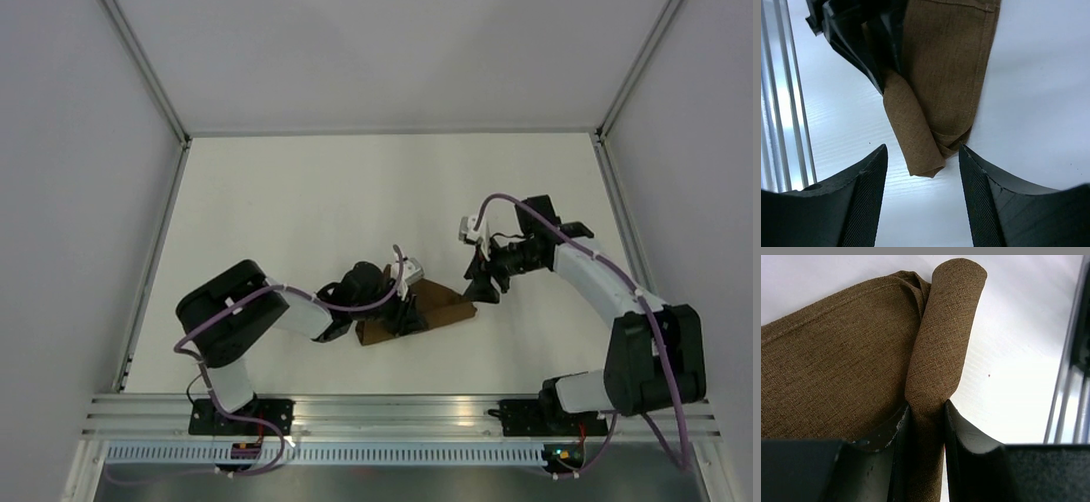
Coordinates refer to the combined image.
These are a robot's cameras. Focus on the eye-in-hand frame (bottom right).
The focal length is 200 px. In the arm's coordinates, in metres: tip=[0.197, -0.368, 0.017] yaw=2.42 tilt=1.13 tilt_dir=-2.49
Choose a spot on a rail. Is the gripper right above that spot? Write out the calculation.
Rail: pixel (1062, 409)
Spot straight below the gripper: (926, 404)
Error right in the picture ~ 0.181 m
Error up in the picture ~ 0.001 m
Picture right, in the arm's axes = (cos(yaw), sin(yaw)) = (cos(2.42), sin(2.42)) = (-0.751, 0.661)
Picture up, in the arm's axes = (-sin(yaw), cos(yaw)) = (-0.661, -0.751)
Move = error right * picture right + error up * picture up = 0.181 * (-0.751, 0.661) + 0.001 * (-0.661, -0.751) = (-0.137, 0.119) m
Target = tip + move = (0.197, -0.368) + (-0.137, 0.119) = (0.060, -0.249) m
Distance to move = sqrt((-0.137)**2 + 0.119**2) = 0.181 m
Lined up (within 0.02 m)? 0.181 >= 0.02, so no
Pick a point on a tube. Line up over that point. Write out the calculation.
Tube: pixel (946, 338)
Spot straight below the gripper: (926, 404)
Error right in the picture ~ 0.007 m
Error up in the picture ~ 0.045 m
Picture right, in the arm's axes = (cos(yaw), sin(yaw)) = (cos(2.42), sin(2.42)) = (-0.751, 0.661)
Picture up, in the arm's axes = (-sin(yaw), cos(yaw)) = (-0.661, -0.751)
Move = error right * picture right + error up * picture up = 0.007 * (-0.751, 0.661) + 0.045 * (-0.661, -0.751) = (-0.035, -0.029) m
Target = tip + move = (0.197, -0.368) + (-0.035, -0.029) = (0.162, -0.397) m
Distance to move = sqrt((-0.035)**2 + (-0.029)**2) = 0.045 m
Lined up already (within 0.02 m)? 0.045 >= 0.02, so no
